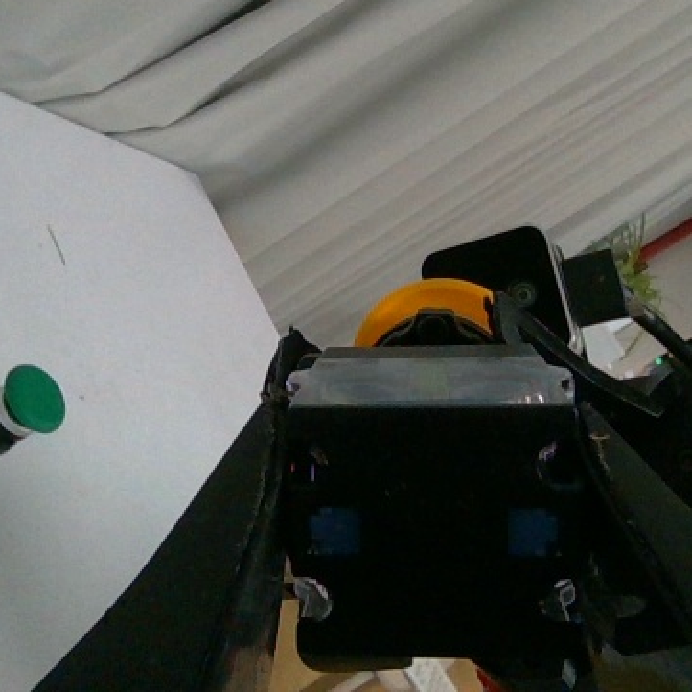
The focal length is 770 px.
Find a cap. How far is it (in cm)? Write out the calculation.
Location: (33, 399)
Edge pixels: (34, 367), (34, 430)
Apparent size = 430 - 367 = 63 px
Actual size ~ 3.4 cm
Depth = focal length * actual size / apparent size = 770 * 3.4 / 63 = 41.6 cm
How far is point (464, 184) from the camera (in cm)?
136.0
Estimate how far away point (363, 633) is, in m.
0.084
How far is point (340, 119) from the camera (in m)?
1.005
